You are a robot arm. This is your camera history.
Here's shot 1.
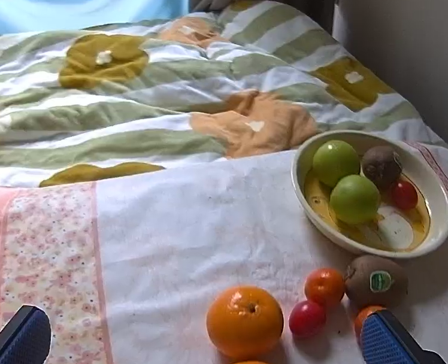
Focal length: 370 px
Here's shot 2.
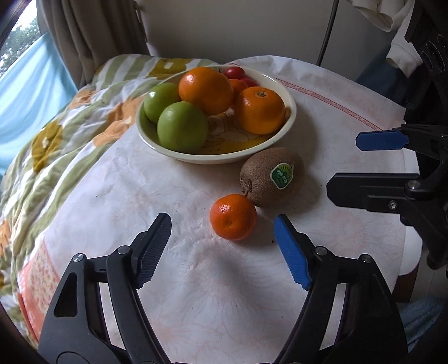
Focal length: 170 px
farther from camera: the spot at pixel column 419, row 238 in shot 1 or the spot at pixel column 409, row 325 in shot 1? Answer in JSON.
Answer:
{"answer": "spot at pixel column 419, row 238 in shot 1"}
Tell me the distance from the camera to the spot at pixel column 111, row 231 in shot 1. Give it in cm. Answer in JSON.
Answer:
{"answer_cm": 36.7}
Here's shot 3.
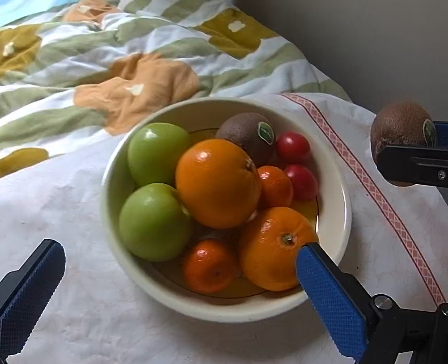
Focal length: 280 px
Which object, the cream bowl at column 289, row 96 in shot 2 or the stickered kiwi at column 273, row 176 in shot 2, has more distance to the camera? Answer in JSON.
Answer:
{"answer": "cream bowl"}
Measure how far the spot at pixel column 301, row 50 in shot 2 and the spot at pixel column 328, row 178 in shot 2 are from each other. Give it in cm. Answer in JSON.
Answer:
{"answer_cm": 71.5}
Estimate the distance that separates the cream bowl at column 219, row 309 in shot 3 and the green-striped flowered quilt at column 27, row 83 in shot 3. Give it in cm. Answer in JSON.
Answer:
{"answer_cm": 69.8}
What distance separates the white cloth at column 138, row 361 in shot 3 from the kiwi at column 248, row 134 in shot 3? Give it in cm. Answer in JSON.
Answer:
{"answer_cm": 19.3}
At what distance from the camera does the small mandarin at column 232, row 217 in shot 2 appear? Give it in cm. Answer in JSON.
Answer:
{"answer_cm": 12.0}
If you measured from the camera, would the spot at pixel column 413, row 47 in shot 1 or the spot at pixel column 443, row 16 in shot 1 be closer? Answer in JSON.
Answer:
{"answer": "spot at pixel column 443, row 16 in shot 1"}
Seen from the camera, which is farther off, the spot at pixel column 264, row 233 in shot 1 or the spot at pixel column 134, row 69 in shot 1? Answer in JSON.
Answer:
{"answer": "spot at pixel column 134, row 69 in shot 1"}
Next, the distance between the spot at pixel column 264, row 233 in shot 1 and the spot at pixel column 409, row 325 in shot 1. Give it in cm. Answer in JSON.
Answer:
{"answer_cm": 17.9}
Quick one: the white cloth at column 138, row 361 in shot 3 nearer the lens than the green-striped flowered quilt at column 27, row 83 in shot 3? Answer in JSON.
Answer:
{"answer": true}
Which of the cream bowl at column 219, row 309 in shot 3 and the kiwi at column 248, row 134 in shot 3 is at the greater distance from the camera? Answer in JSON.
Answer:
{"answer": "kiwi"}
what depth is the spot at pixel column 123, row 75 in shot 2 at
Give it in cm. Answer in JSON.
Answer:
{"answer_cm": 70.3}
